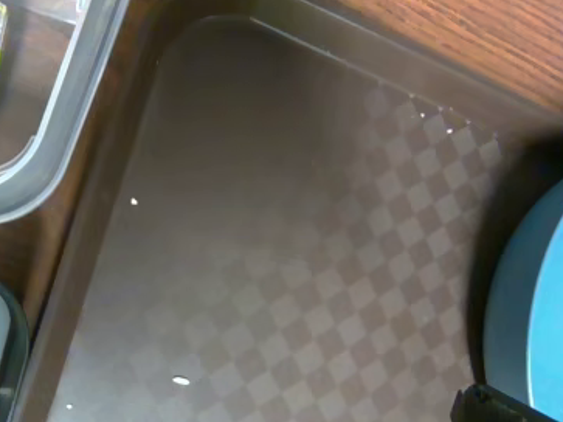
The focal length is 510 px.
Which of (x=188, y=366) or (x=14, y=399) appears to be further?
(x=188, y=366)

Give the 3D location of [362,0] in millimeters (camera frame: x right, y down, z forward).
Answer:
(38, -101, 254)

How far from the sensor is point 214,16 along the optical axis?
220mm

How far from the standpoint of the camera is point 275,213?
0.225 metres

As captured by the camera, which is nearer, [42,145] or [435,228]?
[42,145]

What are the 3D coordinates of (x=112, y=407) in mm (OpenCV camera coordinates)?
(-68, 79, 191)

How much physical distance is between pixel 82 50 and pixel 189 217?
7.9cm

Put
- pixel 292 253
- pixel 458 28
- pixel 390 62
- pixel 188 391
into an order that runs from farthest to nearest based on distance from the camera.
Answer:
pixel 458 28 > pixel 390 62 > pixel 292 253 > pixel 188 391

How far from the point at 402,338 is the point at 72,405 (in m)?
0.153

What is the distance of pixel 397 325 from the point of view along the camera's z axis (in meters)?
0.247

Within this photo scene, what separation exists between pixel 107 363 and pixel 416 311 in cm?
14.7

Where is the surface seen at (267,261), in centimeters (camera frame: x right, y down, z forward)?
(-0.7, 2.2, 22.2)

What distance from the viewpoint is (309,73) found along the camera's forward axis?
236 mm

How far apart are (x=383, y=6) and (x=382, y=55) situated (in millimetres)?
27

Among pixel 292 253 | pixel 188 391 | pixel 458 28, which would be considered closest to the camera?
pixel 188 391

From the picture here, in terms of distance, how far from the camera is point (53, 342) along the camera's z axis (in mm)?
181

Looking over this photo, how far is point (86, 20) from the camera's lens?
0.634 feet

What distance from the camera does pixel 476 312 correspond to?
26.7cm

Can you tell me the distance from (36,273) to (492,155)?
0.749 feet

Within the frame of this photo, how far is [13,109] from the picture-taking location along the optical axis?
186mm

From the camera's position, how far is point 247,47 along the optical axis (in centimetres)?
22.5

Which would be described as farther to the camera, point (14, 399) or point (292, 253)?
point (292, 253)

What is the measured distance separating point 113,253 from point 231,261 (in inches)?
1.97
